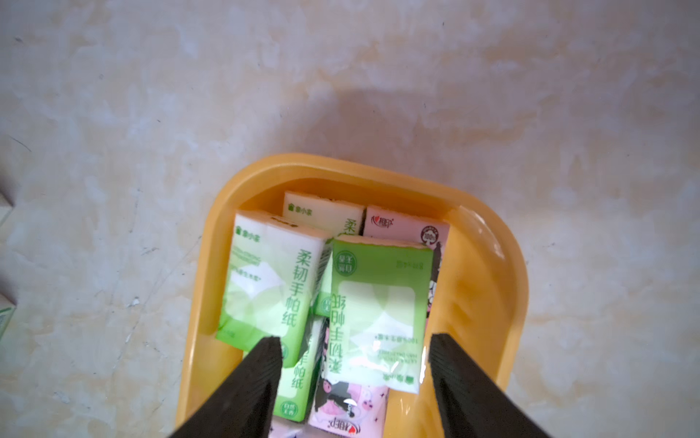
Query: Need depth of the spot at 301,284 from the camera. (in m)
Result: 0.129
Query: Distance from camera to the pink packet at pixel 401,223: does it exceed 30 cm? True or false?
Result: False.
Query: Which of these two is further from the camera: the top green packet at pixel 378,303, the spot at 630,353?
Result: spot at 630,353
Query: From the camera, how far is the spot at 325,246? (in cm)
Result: 13.1
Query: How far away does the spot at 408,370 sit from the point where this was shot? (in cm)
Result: 12.8
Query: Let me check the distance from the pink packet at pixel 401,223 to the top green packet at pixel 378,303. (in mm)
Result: 49
